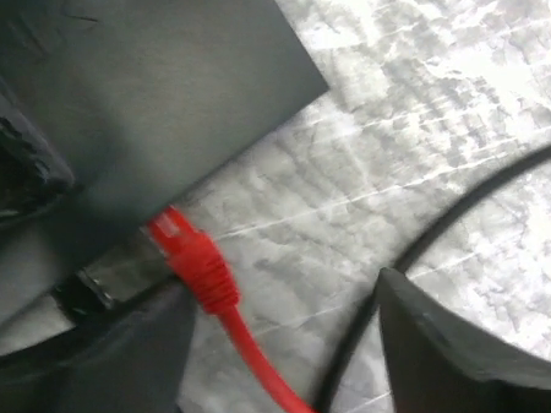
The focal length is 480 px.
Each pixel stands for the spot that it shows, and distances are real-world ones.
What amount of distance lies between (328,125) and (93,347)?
0.343 feet

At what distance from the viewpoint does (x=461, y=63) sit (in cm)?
17.3

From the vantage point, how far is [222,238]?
0.511ft

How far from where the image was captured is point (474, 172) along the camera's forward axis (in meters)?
0.18

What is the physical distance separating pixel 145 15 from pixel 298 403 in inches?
4.89

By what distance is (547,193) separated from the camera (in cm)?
18.9

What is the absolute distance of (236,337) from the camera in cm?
14.7

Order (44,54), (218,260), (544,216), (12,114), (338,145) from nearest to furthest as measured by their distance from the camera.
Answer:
(12,114) → (44,54) → (218,260) → (338,145) → (544,216)

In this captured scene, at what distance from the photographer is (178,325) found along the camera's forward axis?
13.3 cm

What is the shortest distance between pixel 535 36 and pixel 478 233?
0.260 feet

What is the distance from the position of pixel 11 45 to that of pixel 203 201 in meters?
0.07

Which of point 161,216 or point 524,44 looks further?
point 524,44

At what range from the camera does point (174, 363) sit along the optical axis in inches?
5.10

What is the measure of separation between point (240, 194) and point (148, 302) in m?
0.05

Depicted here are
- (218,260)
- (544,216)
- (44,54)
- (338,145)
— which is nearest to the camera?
(44,54)

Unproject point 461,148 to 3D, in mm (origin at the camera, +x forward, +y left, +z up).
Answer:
(176, -69, 21)

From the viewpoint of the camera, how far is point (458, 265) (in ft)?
0.59

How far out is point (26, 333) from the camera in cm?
14.3

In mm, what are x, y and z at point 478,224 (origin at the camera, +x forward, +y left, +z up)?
(181, -78, -7)

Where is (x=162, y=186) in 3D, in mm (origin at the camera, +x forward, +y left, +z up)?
(123, 28, 5)

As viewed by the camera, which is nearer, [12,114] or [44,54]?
[12,114]

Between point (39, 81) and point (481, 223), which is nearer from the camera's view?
point (39, 81)

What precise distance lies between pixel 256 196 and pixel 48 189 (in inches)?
2.90
